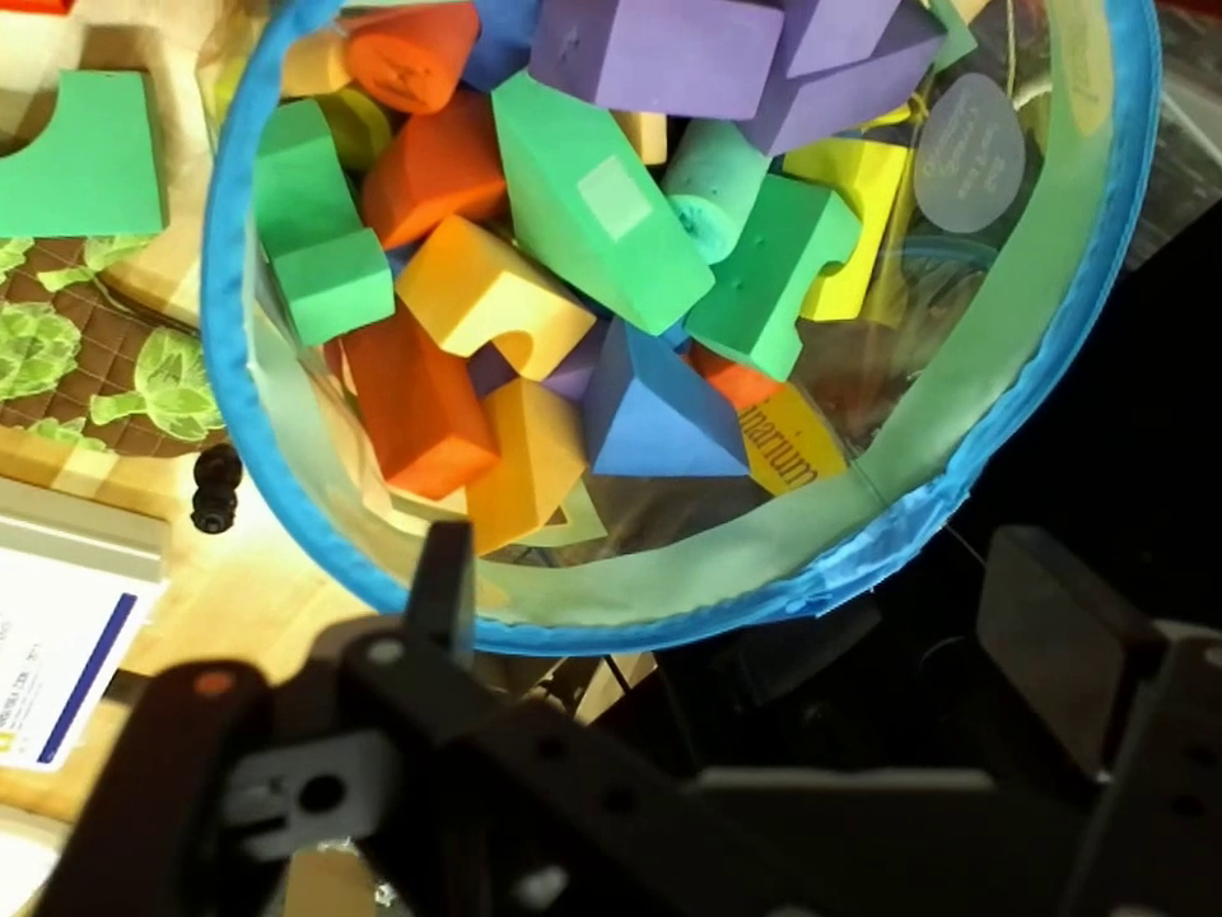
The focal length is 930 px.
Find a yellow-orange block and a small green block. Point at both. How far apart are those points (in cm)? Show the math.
Yellow-orange block: at (484, 297), depth ≈ 34.9 cm
Small green block: at (336, 284), depth ≈ 33.1 cm
Gap across the image ≈ 5.1 cm
Depth gap = 34.9 - 33.1 = 1.8 cm
Total distance = √(gap across the image² + depth gap²) = √(5.1² + 1.8²) = 5.4 cm
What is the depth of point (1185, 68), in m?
1.269
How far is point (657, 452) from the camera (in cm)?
42.8
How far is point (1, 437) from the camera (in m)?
0.608
